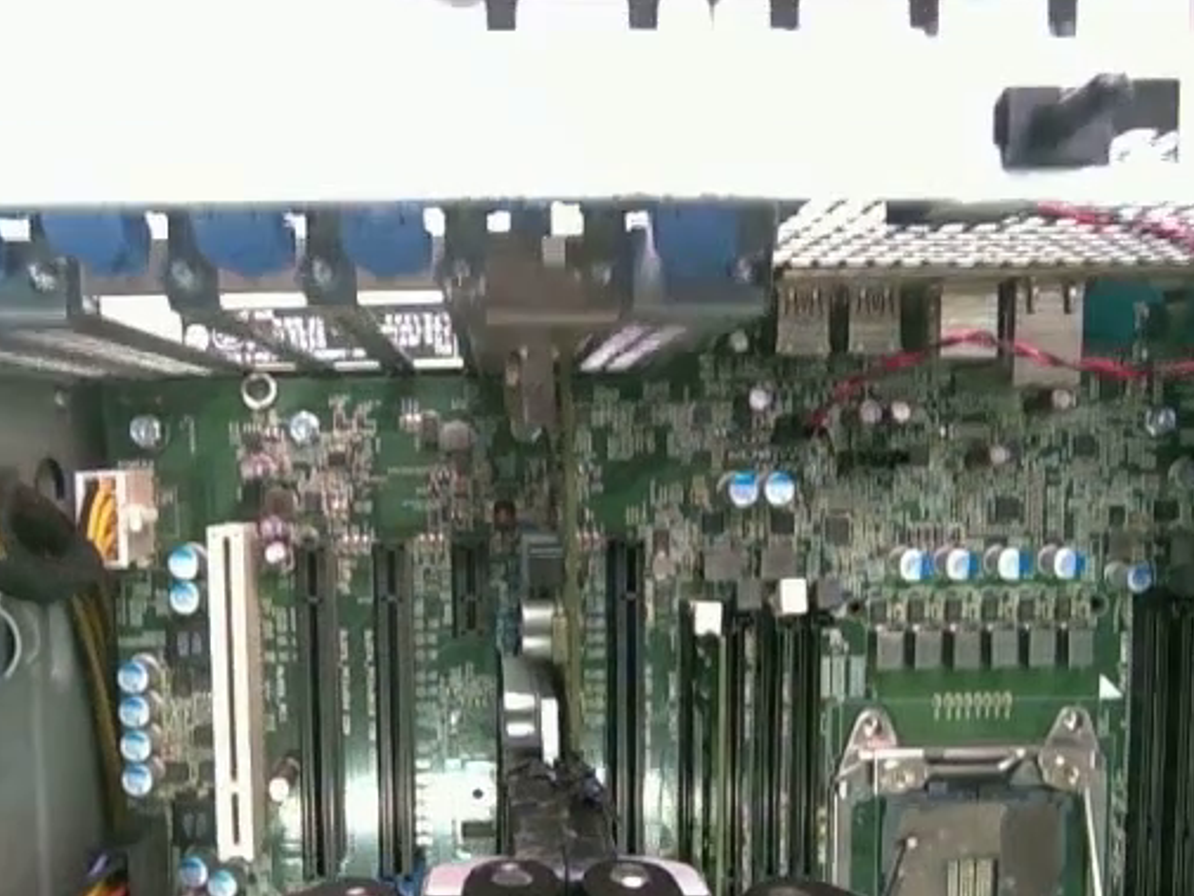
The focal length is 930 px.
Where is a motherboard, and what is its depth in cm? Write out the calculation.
Pixel: (835, 585)
Edges: (119, 588), (1134, 640)
Apparent span = sqrt((1134 - 119)^2 + (640 - 588)^2) = 1016 px
Actual span: about 27.4 cm
Depth = focal length * actual span / apparent span = 930 * 27.4 / 1016 = 25.1 cm
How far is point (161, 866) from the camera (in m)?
0.242
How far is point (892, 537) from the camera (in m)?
0.248
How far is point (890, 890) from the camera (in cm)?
25.2
